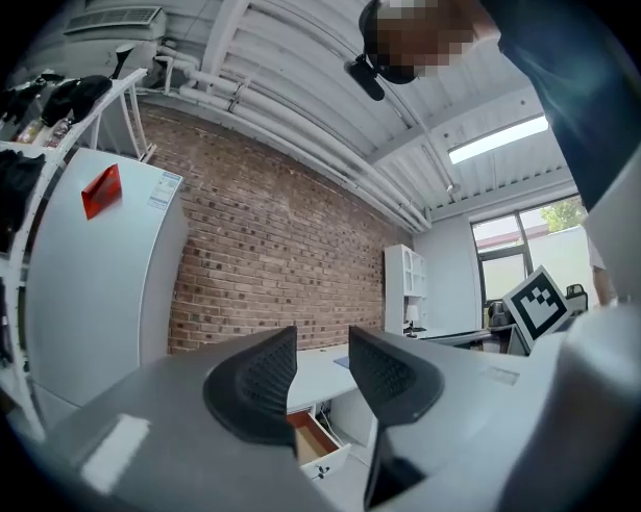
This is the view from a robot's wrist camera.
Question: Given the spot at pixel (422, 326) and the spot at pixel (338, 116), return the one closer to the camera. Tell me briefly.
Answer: The spot at pixel (338, 116), it seems.

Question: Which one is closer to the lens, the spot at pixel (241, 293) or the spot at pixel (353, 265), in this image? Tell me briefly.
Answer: The spot at pixel (241, 293) is the nearer one.

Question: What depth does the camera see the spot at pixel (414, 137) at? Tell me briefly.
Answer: Depth: 1.19m.

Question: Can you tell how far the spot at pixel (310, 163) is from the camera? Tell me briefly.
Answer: 1.51m from the camera.

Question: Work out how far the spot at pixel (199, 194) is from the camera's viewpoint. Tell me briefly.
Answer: That's 0.89m.

